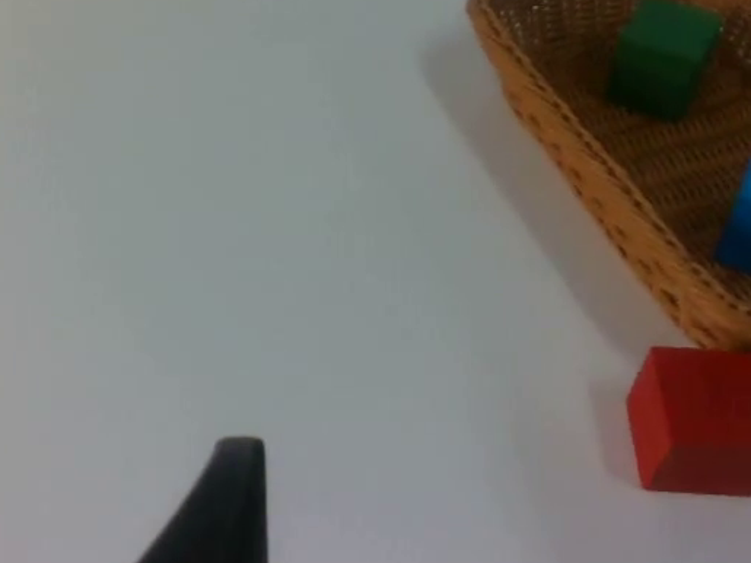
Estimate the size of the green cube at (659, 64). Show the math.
Actual span ≈ 6.7 cm
Edges: (643, 113), (680, 4)
Span in the image = √((680 − 643)² + (113 − 4)²) = 115 px
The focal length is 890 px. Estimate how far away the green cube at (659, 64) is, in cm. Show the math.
Distance from the camera = focal length × actual span / span in the image = 890 × 6.7 / 115 = 51.9 cm
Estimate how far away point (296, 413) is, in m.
0.441
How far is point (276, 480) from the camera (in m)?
0.419
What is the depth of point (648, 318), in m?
0.473
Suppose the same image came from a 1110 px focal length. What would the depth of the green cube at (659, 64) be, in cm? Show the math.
Distance from the camera = focal length × actual span / span in the image = 1110 × 6.7 / 115 = 64.7 cm
